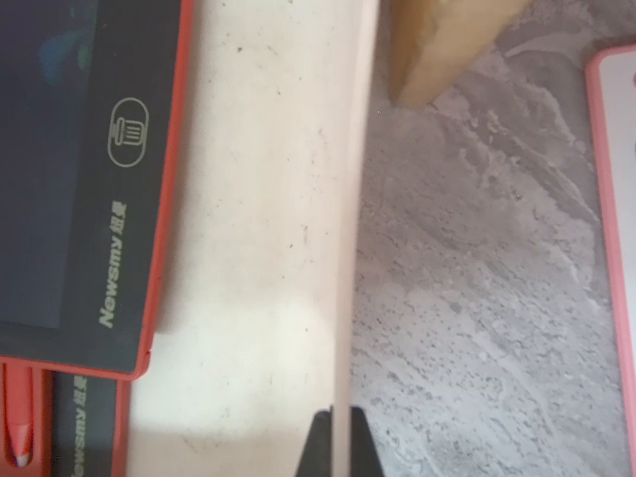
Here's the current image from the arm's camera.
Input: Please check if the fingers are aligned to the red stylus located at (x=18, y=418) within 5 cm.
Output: no
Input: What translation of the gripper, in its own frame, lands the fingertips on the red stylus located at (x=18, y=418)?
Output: 10.4 cm to the left, 2.9 cm down, 2.5 cm forward
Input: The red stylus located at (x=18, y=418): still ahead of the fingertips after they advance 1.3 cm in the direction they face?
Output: yes
